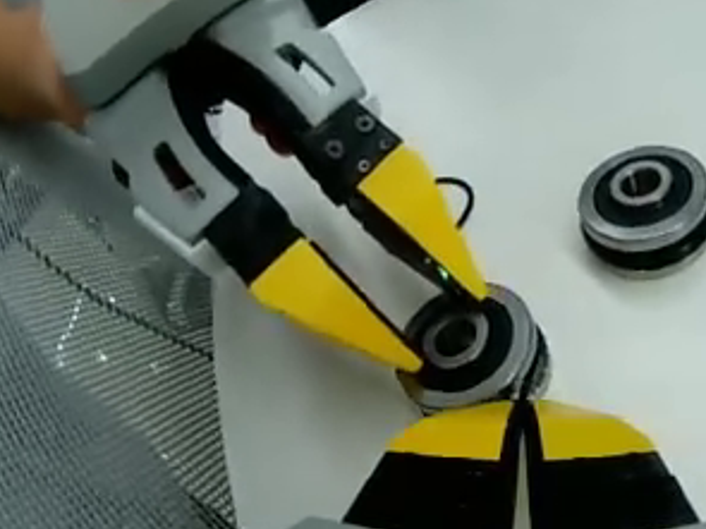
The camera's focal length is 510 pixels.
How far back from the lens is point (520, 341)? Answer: 5.1 in
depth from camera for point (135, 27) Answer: 5.3 in
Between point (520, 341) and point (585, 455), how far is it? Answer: 2.0 in
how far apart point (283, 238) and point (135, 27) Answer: 3.1 in
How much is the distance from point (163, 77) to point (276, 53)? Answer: 1.6 in
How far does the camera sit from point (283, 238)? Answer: 5.5 in
